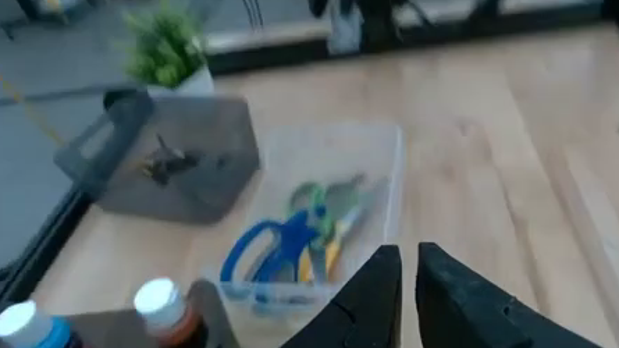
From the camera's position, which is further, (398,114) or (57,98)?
(57,98)

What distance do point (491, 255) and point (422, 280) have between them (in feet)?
1.07

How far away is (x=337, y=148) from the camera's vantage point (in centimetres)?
55.9

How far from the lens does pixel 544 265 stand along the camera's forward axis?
36.5 centimetres

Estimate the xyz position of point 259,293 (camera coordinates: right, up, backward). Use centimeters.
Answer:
(-3.6, -8.8, -33.8)

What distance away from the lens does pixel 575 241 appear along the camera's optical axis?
0.37m

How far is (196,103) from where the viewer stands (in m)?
0.56

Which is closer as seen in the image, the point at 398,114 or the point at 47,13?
the point at 398,114

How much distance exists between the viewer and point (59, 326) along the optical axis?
34.2cm

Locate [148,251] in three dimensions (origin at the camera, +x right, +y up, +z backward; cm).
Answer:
(-16.9, -8.2, -50.0)

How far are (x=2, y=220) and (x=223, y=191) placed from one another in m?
2.12

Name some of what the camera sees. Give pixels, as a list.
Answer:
- clear plastic box [330,163]

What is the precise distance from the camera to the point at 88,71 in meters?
3.28

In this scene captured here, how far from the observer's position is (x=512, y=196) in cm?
43.0

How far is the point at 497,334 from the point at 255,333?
354mm

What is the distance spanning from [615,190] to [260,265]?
1.122 feet

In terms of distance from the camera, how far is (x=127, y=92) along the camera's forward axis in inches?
27.95

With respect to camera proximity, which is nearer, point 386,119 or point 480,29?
point 386,119
